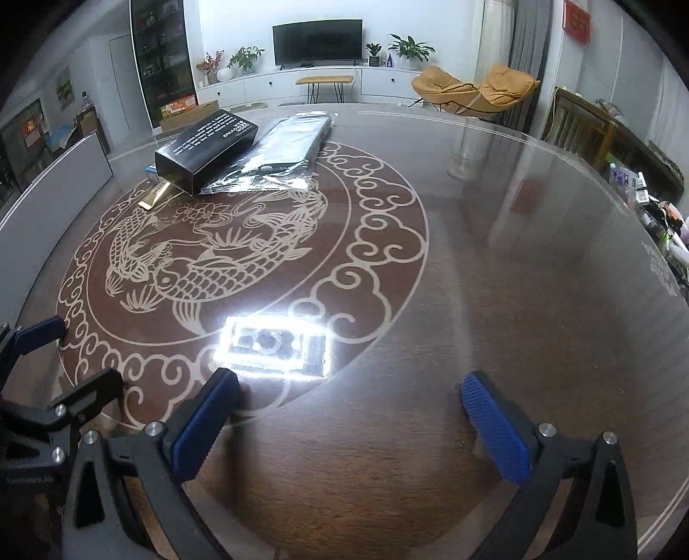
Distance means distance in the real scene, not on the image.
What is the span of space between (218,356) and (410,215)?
0.496ft

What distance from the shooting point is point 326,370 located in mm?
114

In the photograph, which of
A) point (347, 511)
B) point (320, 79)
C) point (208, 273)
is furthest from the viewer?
point (320, 79)

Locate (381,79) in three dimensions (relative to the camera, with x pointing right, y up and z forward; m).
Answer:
(0.315, 2.041, 1.876)

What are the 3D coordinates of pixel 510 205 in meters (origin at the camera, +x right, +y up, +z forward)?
(0.146, 0.081, 0.195)

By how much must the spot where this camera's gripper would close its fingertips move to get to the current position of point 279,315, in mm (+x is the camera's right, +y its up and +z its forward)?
(-36, 26, 1)

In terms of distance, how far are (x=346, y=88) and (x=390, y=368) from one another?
108.55 inches

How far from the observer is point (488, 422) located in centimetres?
7.8

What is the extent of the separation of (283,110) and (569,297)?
18.81 inches

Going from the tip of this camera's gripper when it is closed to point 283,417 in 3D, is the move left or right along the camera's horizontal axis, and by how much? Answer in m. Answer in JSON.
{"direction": "left", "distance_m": 0.028}

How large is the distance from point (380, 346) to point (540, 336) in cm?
9.4

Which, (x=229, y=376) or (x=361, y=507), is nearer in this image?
(x=361, y=507)

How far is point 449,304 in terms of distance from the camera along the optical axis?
134 millimetres

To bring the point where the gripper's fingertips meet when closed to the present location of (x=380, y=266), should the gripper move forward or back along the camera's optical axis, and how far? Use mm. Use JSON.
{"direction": "forward", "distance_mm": 20}

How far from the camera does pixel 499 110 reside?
4.227ft

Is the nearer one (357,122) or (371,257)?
(371,257)

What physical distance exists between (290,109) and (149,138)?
1.213 ft

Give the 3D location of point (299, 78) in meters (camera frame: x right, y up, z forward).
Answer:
(-0.478, 2.119, 1.916)

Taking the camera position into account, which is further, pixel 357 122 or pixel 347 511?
pixel 357 122

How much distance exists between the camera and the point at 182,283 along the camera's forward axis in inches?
5.63

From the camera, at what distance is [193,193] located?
0.195 m

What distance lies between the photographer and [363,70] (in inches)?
71.58

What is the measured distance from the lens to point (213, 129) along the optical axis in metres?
0.199

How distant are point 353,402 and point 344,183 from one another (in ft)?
0.550

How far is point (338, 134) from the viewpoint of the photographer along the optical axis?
10.79 inches

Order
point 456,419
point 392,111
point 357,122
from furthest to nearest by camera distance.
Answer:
point 392,111
point 357,122
point 456,419

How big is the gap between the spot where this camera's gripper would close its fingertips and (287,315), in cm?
4.1
